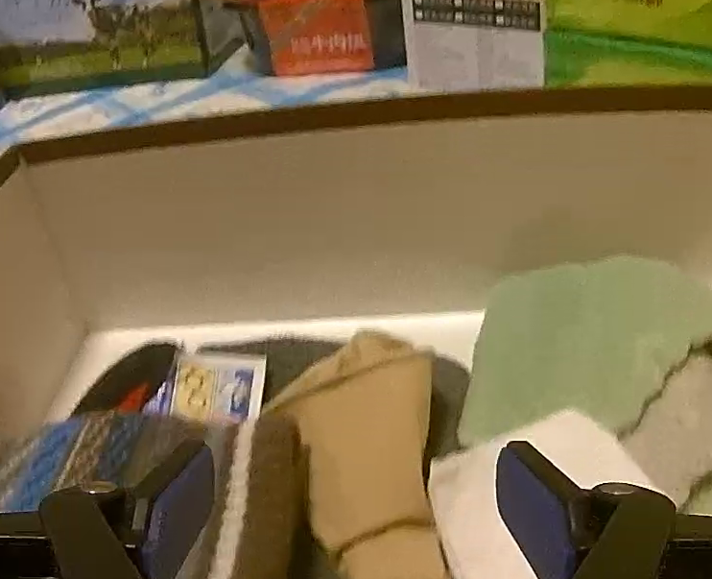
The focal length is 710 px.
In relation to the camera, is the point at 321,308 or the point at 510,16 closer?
the point at 321,308

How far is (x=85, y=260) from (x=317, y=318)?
0.121 meters

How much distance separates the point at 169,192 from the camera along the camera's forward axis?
0.318m

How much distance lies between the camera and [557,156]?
29.7 cm

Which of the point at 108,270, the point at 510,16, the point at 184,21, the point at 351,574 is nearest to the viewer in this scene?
the point at 351,574

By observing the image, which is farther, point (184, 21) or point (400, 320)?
point (184, 21)

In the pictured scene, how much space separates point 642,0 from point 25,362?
1.413 ft

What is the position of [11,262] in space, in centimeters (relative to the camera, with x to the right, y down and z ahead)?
(-15.7, -1.2, 30.1)

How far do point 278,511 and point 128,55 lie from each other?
61.8 centimetres

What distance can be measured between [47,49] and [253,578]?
69.3 cm

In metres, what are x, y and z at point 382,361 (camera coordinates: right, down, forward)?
(0.009, 0.025, 0.254)

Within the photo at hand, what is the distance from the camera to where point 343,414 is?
0.801 ft

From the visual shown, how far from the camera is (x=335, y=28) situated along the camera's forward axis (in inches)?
25.14

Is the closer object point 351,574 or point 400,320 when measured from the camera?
point 351,574

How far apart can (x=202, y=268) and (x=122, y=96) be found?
1.421ft

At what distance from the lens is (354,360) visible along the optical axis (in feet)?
0.859

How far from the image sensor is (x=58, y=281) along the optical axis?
0.342 metres

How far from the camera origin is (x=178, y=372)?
0.884ft

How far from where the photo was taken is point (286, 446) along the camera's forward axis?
23.2cm

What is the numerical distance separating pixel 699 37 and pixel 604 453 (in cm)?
32.0

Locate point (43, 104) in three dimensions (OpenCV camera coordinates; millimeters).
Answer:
(-346, -205, 724)

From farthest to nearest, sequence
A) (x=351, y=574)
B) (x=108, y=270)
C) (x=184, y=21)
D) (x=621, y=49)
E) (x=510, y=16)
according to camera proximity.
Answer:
(x=184, y=21)
(x=510, y=16)
(x=621, y=49)
(x=108, y=270)
(x=351, y=574)

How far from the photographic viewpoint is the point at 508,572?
0.680ft
